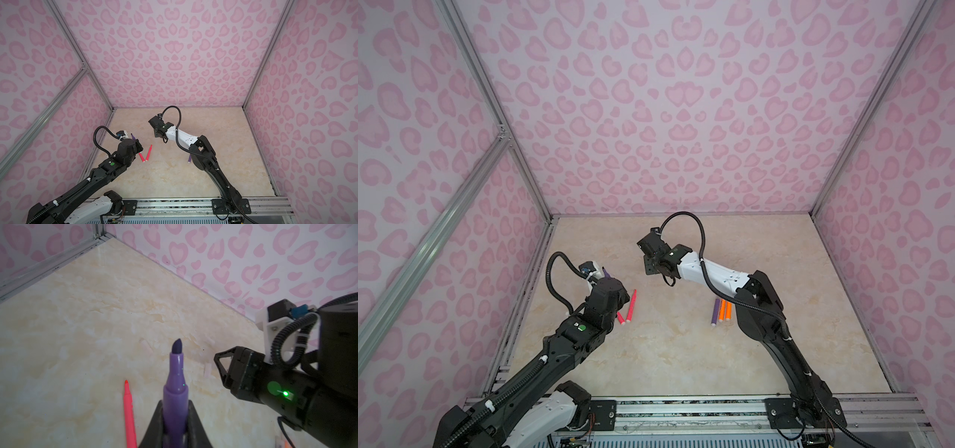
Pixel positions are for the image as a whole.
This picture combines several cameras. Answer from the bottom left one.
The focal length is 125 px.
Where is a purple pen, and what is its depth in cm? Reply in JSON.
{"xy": [175, 379], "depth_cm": 6.6}
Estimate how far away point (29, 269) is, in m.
0.326
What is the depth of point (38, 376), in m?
0.204
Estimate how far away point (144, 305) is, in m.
0.358
